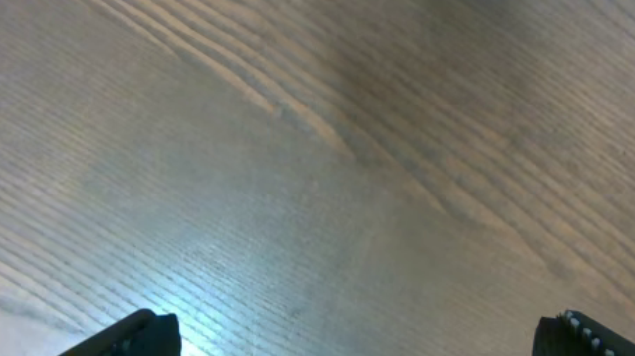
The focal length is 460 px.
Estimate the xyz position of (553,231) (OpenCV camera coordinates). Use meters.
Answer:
(0.172, 0.039, 0.316)

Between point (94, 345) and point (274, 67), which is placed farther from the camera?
point (274, 67)

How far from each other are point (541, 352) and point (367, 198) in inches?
8.48

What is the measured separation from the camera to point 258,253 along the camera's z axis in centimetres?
30.7

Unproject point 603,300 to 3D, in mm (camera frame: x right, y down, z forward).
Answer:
(211, 91, 314)

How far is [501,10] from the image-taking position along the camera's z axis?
0.323 meters

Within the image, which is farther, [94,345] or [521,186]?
[521,186]

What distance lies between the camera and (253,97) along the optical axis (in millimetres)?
312

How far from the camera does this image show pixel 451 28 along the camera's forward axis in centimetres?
32.1

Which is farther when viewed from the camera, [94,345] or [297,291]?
[297,291]

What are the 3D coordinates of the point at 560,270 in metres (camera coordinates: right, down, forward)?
(0.176, 0.067, 0.314)

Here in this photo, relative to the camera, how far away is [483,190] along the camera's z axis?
315 mm

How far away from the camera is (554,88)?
0.321 metres

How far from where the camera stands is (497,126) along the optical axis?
12.52 inches

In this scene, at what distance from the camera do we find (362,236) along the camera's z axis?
1.018 feet

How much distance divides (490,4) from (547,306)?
22.4 centimetres

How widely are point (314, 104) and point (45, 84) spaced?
0.173 m

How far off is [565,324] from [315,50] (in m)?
0.263

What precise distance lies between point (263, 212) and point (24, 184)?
15.1 centimetres

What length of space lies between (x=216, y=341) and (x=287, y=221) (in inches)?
3.56

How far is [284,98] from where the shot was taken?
313 mm
